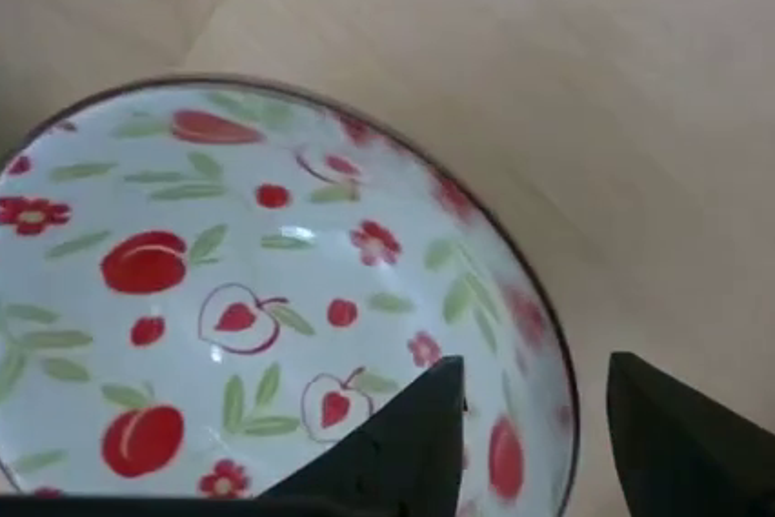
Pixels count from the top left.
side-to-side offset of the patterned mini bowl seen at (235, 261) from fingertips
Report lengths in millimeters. Left: 76 millimetres.
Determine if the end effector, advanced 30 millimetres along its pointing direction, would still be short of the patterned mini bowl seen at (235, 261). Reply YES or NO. YES.
